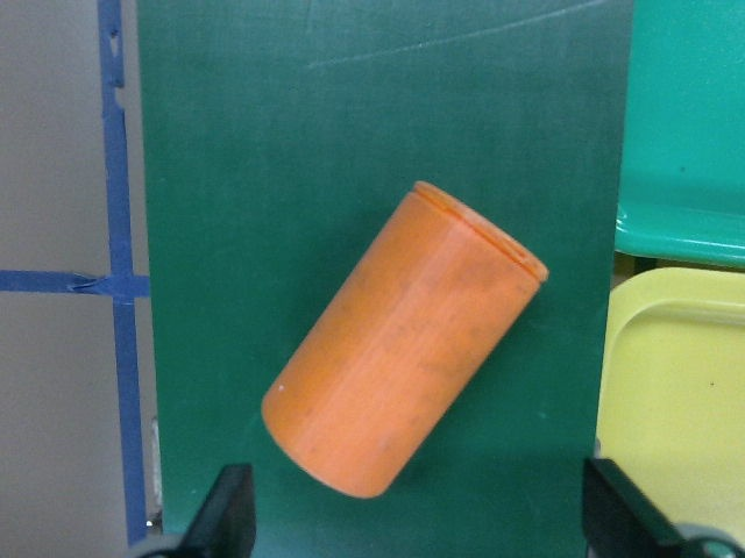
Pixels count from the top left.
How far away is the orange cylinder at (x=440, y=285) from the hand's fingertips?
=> 0.062 m
